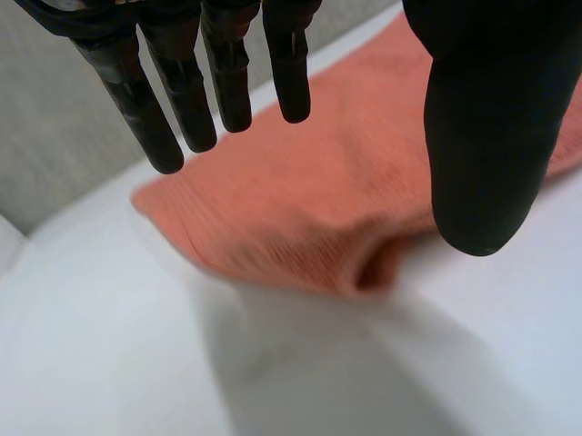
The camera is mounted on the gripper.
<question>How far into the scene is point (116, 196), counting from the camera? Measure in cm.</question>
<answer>53.1 centimeters</answer>
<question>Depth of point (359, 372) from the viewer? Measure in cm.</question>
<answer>19.3 centimeters</answer>
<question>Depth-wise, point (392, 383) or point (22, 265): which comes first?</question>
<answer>point (392, 383)</answer>
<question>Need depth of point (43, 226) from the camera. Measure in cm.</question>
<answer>58.7 centimeters</answer>
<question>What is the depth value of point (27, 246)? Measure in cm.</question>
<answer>53.1 centimeters</answer>
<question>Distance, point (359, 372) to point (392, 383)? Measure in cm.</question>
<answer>1.8 centimeters</answer>
